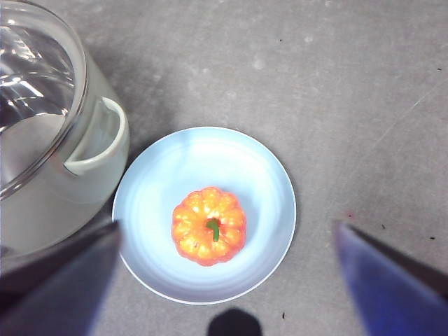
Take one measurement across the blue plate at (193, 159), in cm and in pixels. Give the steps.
Real size ≈ 19.8 cm
Edges: (187, 129), (223, 301)
Size in the image = √((223 - 187)² + (301 - 129)²) = 176 px
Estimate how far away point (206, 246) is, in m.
0.30
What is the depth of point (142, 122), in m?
0.42
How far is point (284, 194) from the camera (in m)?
0.36
